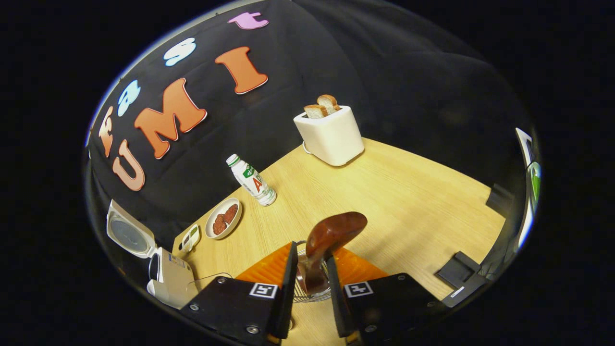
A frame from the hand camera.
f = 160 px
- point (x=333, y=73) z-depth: 0.574 m
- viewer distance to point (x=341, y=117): 0.328 m
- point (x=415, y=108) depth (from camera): 0.478 m
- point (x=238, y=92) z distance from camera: 0.536 m
